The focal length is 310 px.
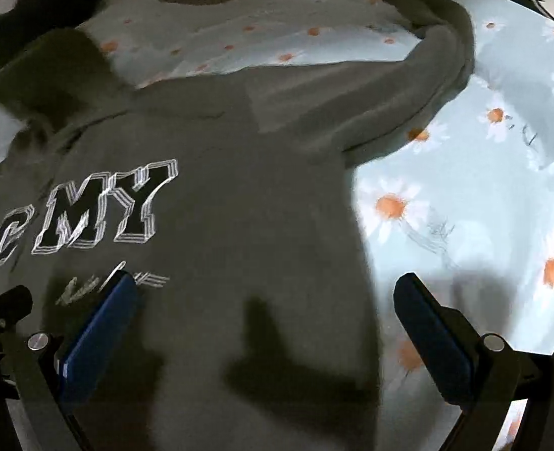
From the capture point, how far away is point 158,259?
216 millimetres

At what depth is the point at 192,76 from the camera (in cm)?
37.0

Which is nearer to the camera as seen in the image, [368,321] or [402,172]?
[368,321]

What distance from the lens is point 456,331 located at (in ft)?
0.242

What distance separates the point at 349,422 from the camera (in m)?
0.137

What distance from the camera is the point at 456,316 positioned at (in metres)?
0.080

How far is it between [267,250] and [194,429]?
0.123 meters

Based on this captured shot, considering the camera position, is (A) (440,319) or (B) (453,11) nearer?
(A) (440,319)

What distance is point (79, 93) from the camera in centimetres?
36.3

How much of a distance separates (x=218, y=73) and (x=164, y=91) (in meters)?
0.074

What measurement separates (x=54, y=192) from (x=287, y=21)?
48.9cm

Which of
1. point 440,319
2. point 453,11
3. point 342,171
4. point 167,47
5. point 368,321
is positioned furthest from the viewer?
point 167,47

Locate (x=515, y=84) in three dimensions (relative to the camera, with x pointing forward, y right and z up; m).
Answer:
(0.242, 0.264, 0.143)

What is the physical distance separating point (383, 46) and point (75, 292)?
0.467 metres

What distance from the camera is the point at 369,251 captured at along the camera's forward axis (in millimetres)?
190

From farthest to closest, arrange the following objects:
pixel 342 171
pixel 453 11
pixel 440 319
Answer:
pixel 453 11, pixel 342 171, pixel 440 319

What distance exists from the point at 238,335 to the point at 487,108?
313 millimetres

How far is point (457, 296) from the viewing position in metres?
0.167

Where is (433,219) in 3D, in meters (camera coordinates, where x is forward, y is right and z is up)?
(0.197, 0.108, 0.002)

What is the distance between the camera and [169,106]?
330 mm

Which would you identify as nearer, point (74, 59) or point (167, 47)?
point (74, 59)

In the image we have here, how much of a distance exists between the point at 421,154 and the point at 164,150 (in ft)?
0.781

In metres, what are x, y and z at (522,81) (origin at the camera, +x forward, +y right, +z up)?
(0.231, 0.268, 0.143)
